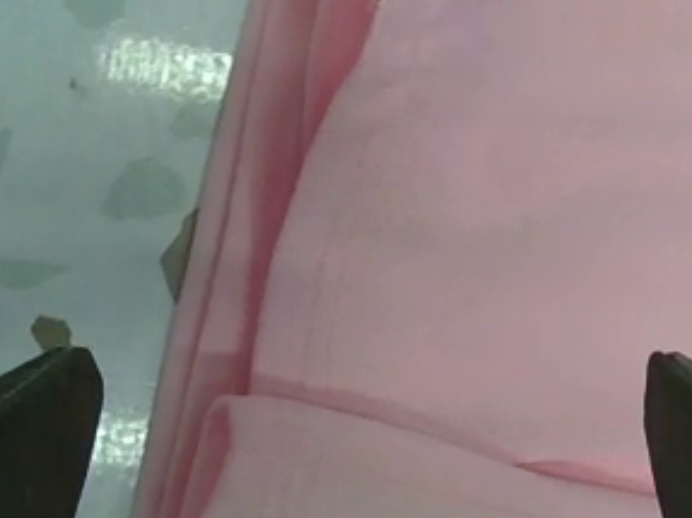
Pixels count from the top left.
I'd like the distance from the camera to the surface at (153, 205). 20.7 cm.
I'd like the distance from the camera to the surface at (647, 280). 25.6 cm.
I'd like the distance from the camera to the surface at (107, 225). 20.5 cm.
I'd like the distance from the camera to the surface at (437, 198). 22.9 cm.
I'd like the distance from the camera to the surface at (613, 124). 24.4 cm.
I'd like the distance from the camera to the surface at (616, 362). 25.7 cm.
